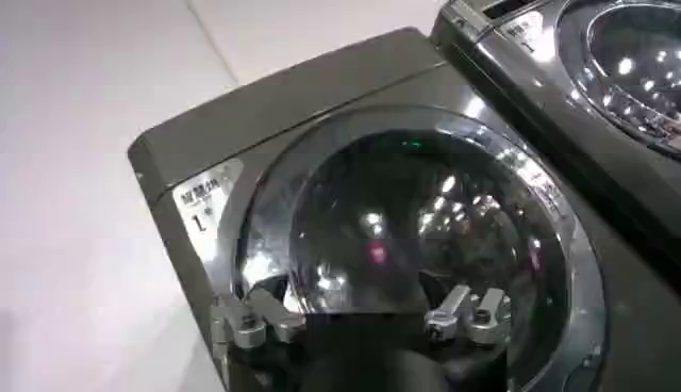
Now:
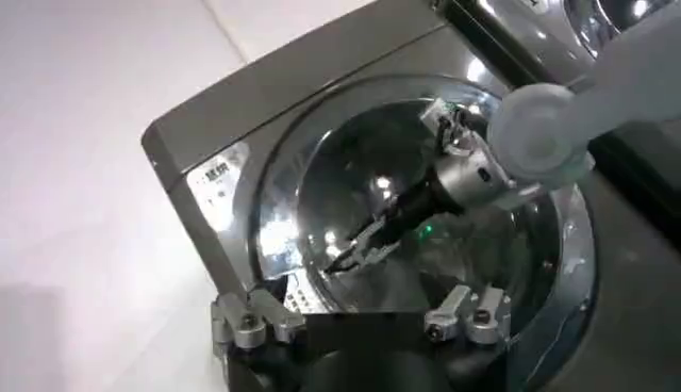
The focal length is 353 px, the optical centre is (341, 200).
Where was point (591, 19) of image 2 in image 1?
[585, 69]
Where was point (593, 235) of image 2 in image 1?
[599, 277]
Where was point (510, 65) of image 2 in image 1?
[510, 107]
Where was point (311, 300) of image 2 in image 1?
hidden
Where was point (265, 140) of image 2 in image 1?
[260, 158]
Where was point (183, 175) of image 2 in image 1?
[169, 188]
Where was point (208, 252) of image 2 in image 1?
[186, 273]
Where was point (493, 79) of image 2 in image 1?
[492, 116]
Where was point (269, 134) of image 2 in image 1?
[266, 153]
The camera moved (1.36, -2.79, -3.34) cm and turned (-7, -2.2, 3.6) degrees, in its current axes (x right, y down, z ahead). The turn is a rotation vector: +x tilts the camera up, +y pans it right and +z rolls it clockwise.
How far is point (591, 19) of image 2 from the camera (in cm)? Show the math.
Same point in image 1: (585, 69)
Lens distortion: small
Without the rotation = (585, 69) rotated by (7, 2.2, -3.6) degrees = (610, -5)
Parallax in y = -5 - 19 = -24 px
Pixels from centre = -5 - 200 = -205 px
Depth = (focal length * move down - pixels from centre * move ahead) / parallax = (353 * (-2.79) - (-205) * (-3.34)) / (-24) = (-984.87 - 684.7) / (-24) = -1669.57 / (-24) = 69.6 cm
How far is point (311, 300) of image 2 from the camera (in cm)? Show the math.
Same point in image 1: hidden, so can't triangulate
Depth by eye ~ 53.1 cm
